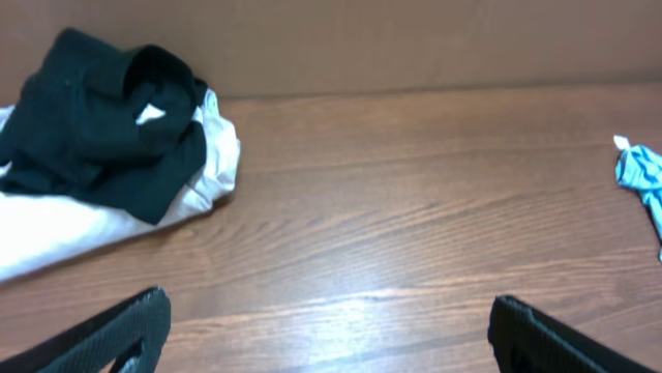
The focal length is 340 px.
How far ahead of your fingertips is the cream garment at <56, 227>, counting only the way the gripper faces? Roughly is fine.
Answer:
246 mm along the approach axis.
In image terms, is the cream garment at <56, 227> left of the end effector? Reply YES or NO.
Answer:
YES
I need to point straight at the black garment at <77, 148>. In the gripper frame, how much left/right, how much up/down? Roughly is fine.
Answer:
Go 274 mm left and 48 mm down.
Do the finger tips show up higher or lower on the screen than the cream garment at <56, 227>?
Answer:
The finger tips are lower in the image.
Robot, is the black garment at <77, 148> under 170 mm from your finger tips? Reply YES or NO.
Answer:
NO
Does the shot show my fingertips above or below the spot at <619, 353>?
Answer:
The fingertips appear above the spot at <619, 353> in the shot.
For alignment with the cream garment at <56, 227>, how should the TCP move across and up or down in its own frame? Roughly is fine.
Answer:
Move the gripper 312 mm left and 134 mm down.
